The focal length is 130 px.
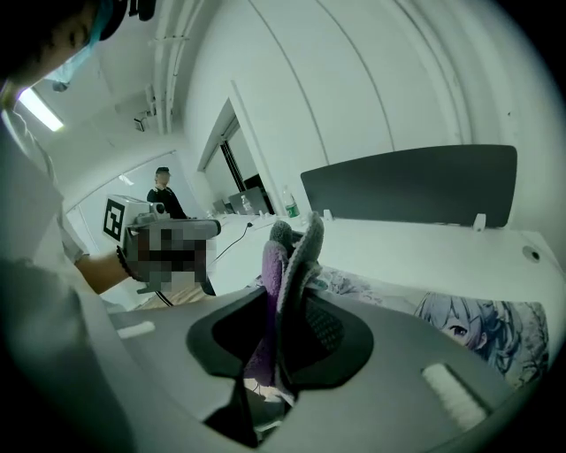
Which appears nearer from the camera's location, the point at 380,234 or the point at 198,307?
the point at 198,307

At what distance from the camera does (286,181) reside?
2.883 feet

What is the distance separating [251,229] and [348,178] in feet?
2.293

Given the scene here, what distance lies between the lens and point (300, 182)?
31.56 inches

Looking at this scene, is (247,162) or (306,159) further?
(247,162)

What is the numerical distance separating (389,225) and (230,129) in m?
1.692

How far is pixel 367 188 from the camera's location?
0.427 metres

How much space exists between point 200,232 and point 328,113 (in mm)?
659

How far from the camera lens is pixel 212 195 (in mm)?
2767

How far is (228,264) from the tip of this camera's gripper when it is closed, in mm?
575

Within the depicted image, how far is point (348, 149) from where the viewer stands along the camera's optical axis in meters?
0.511

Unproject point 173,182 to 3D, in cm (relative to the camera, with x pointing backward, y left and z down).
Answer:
(-227.9, 228.7, -82.0)

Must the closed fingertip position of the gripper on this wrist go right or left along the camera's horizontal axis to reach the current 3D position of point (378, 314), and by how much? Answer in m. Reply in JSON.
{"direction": "right", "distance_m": 0.055}

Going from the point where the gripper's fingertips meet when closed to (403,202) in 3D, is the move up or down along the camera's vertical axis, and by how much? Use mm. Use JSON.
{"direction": "up", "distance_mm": 118}

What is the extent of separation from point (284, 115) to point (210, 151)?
1.702m

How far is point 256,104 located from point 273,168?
17.48 inches

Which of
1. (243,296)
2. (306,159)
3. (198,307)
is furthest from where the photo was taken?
(306,159)

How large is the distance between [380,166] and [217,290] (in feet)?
2.346

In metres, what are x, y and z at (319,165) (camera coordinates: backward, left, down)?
(-0.651, -0.189, -0.291)

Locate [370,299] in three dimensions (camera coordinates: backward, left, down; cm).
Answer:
(-23.5, -19.0, 16.8)

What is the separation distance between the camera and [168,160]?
7.022 feet

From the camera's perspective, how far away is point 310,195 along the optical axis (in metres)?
0.639

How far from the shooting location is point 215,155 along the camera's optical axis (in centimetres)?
181.1

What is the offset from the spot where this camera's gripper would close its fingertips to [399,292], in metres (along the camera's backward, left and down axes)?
(-0.108, -0.258, 0.099)

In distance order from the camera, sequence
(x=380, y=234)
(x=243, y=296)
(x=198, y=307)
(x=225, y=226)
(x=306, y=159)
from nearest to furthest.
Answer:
1. (x=198, y=307)
2. (x=243, y=296)
3. (x=380, y=234)
4. (x=306, y=159)
5. (x=225, y=226)

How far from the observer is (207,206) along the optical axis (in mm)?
2726

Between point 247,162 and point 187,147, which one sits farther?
point 187,147
